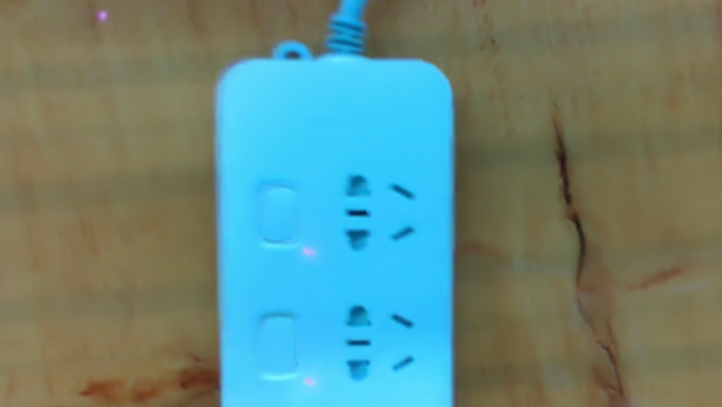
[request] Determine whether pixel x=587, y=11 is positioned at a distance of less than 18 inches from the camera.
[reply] Yes
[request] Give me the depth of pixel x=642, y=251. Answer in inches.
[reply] 10.9 inches
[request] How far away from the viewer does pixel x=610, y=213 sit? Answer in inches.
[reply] 10.9 inches
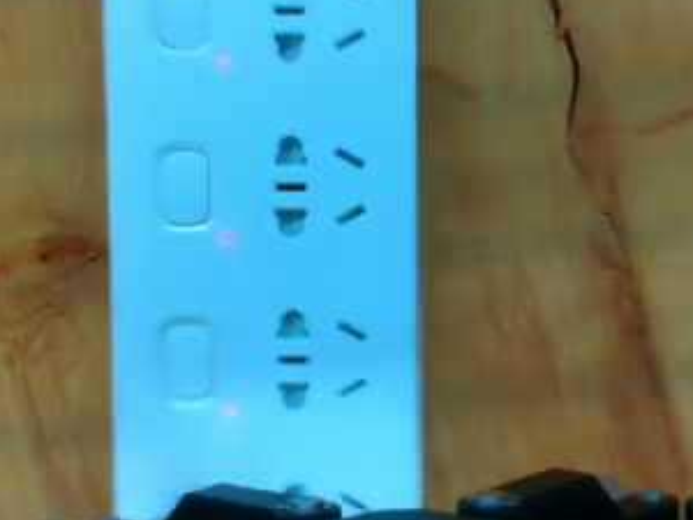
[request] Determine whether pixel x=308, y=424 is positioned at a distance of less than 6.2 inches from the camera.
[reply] No
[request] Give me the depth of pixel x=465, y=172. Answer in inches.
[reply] 11.1 inches
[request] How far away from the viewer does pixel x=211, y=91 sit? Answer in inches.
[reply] 9.8 inches
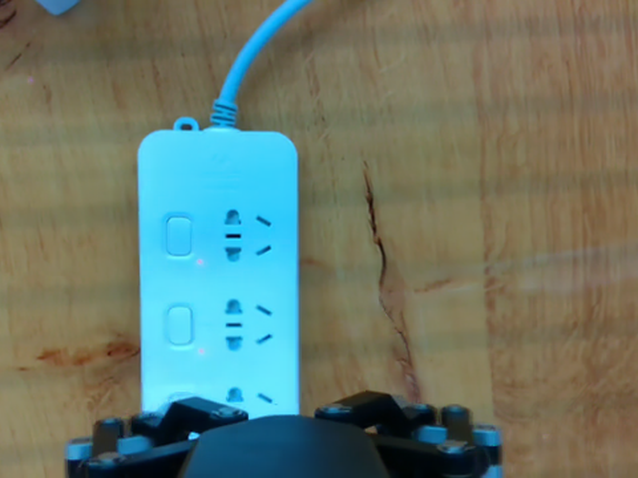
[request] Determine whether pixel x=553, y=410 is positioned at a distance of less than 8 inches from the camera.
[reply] No
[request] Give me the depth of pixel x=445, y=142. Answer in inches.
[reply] 12.5 inches
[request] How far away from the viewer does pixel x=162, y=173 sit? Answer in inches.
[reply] 10.9 inches
